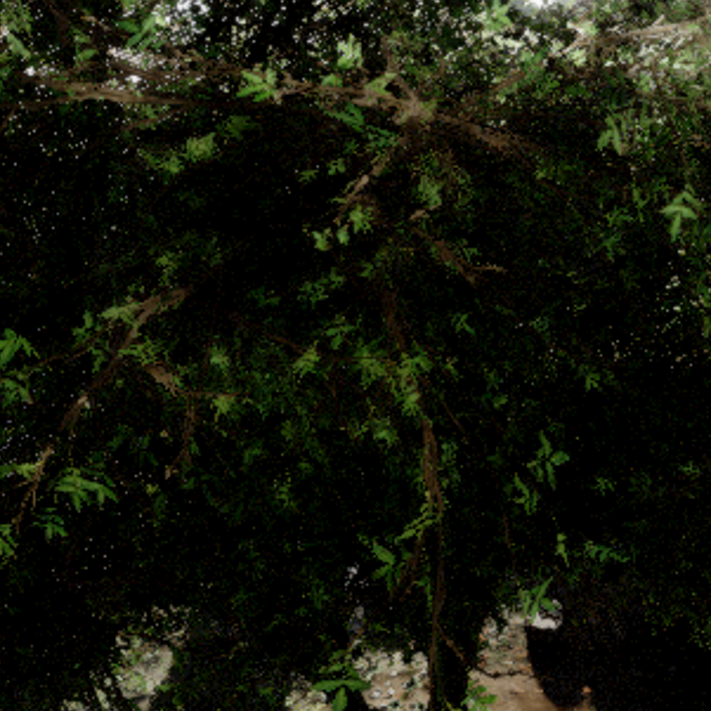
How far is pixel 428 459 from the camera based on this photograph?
1252 mm

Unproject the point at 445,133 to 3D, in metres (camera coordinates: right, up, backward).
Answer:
(0.20, 0.48, -1.73)

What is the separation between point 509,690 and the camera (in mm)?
8512

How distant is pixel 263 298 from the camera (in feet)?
4.66

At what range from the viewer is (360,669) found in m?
8.91

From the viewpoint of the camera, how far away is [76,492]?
1465 millimetres

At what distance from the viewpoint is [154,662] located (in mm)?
10693

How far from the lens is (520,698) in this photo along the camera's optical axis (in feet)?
27.5

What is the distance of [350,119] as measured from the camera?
1277mm

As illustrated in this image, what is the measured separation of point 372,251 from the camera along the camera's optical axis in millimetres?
1605
